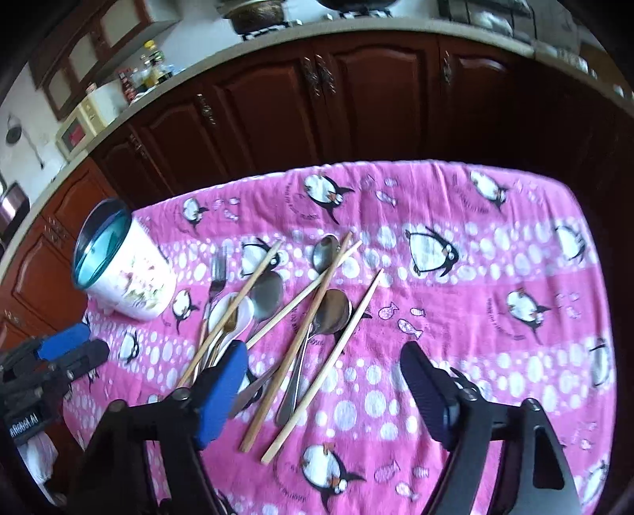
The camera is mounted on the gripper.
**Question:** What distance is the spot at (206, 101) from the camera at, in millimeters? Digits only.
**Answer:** 630

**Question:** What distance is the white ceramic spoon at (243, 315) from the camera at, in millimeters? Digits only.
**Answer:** 244

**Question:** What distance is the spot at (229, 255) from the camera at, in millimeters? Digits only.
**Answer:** 291

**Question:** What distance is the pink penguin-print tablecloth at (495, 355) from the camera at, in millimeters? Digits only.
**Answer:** 163

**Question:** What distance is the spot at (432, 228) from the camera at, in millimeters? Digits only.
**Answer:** 231

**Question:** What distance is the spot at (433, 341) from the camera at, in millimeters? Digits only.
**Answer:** 188

